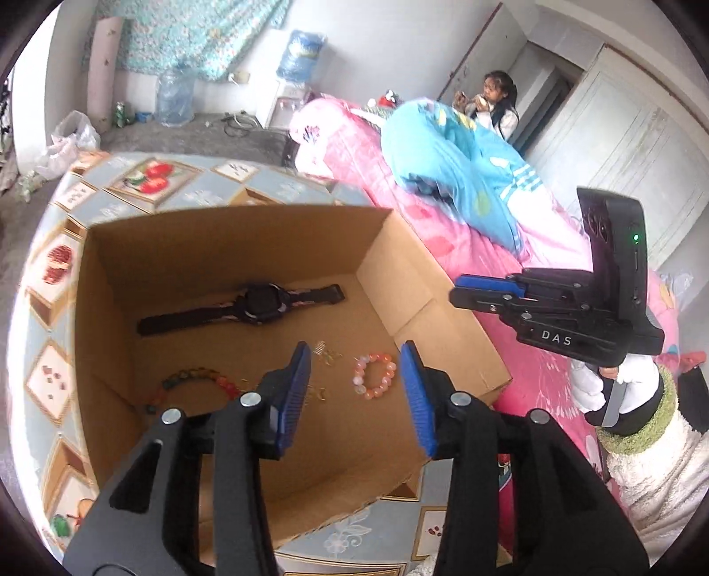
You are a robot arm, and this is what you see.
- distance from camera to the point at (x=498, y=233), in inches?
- around 21.0 in
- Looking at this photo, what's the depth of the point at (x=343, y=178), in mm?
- around 596 mm
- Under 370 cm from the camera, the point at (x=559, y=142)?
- yes
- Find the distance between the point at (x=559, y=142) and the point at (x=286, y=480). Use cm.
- around 301.4 cm
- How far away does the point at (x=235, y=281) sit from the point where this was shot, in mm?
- around 261 mm
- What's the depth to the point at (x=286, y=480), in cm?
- around 18.0 cm
